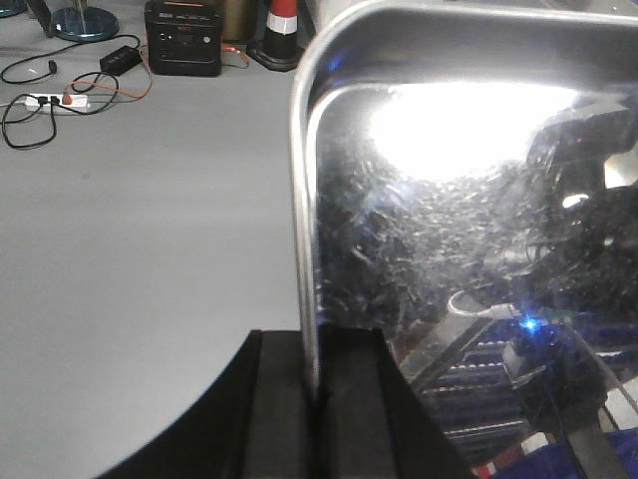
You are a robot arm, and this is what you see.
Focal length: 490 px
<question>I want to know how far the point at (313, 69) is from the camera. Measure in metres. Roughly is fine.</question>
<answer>0.14 m</answer>
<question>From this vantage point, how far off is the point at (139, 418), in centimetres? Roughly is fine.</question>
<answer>139 cm</answer>
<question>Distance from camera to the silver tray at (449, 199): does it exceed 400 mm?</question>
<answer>no</answer>
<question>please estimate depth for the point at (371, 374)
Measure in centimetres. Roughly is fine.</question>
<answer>10 cm</answer>
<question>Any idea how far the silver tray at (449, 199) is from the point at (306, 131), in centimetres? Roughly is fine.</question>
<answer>6 cm</answer>
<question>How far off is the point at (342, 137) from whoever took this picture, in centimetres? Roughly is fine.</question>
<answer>16 cm</answer>
